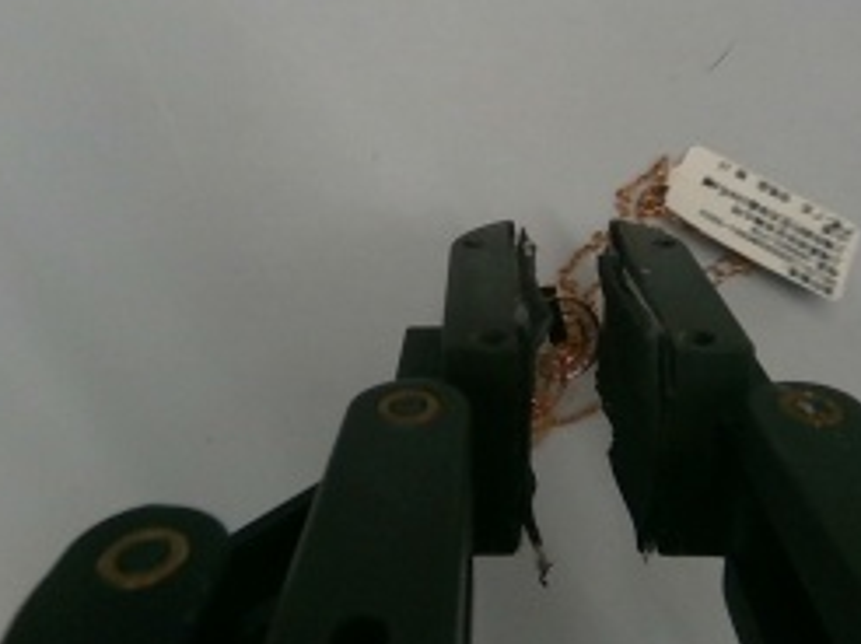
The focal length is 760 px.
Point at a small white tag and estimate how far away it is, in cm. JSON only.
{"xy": [796, 236], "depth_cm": 12.0}
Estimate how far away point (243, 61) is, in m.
0.130
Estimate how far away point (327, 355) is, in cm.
12.3
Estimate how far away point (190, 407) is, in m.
0.124
